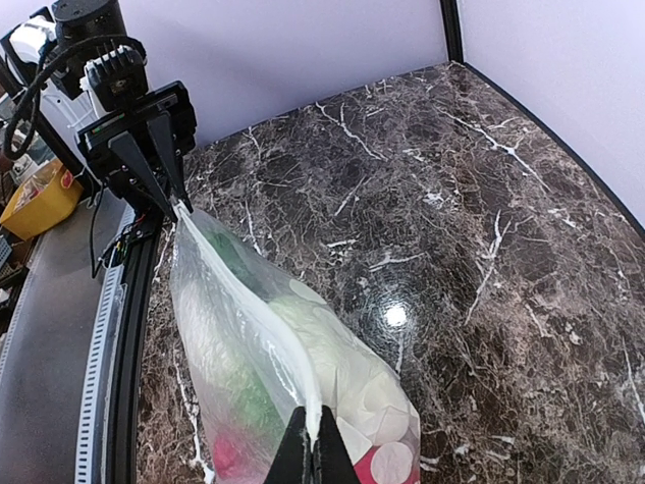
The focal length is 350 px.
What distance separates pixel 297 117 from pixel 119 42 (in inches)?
22.76

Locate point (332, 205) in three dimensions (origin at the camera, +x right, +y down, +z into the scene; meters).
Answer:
(0.015, -0.054, 0.515)

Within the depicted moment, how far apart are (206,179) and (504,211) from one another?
543mm

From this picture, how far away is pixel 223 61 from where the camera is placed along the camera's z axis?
2.196 feet

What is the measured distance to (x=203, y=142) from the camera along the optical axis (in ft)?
2.621

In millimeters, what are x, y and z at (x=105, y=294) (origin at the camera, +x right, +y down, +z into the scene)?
(-393, 96, 544)

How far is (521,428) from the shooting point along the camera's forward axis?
10.25 inches

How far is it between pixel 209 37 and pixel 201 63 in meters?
0.064

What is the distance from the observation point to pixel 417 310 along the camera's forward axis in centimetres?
37.4

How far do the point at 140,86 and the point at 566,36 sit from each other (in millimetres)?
549

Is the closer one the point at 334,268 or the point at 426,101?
the point at 334,268

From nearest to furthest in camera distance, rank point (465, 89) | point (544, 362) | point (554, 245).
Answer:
point (544, 362)
point (554, 245)
point (465, 89)

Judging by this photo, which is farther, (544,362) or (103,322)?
(103,322)

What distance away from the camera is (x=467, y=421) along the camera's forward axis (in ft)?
0.930

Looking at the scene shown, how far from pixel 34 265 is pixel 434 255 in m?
0.968

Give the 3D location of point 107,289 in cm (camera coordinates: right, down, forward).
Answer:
(-39.2, 8.8, 55.1)

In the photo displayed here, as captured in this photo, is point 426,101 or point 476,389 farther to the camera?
point 426,101

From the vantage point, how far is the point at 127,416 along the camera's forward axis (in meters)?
0.381

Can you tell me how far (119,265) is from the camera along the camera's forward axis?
1.910ft

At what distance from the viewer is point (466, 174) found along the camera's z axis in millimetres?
477

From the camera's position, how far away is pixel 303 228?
1.648ft

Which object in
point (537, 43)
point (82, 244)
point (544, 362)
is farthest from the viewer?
point (82, 244)

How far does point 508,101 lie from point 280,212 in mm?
470
